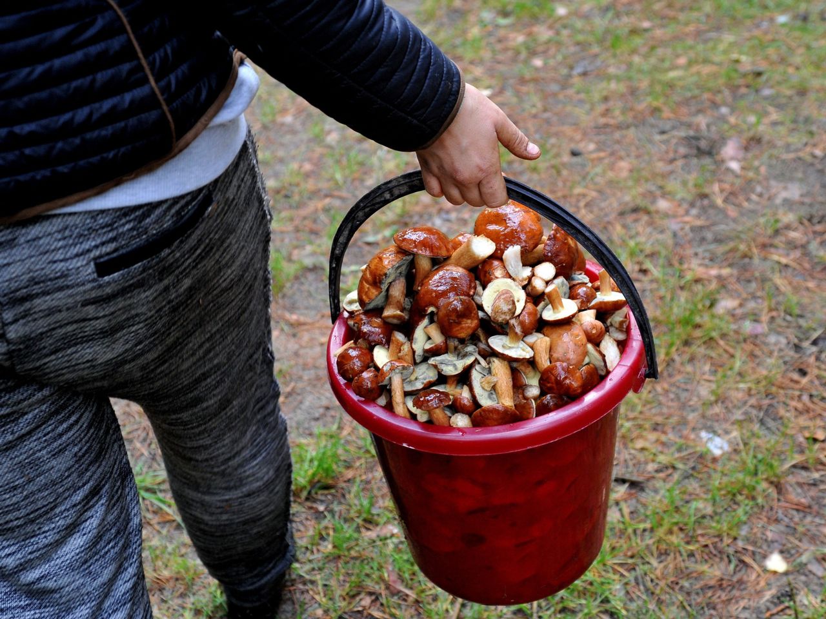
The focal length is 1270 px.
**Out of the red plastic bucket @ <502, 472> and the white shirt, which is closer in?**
the white shirt

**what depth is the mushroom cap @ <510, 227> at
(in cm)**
122.1 centimetres

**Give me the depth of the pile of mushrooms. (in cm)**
119.7 centimetres

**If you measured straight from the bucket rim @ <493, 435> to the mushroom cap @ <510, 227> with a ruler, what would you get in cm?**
22.2 centimetres

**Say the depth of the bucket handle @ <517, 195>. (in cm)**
112.8 centimetres

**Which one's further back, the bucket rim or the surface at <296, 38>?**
the bucket rim

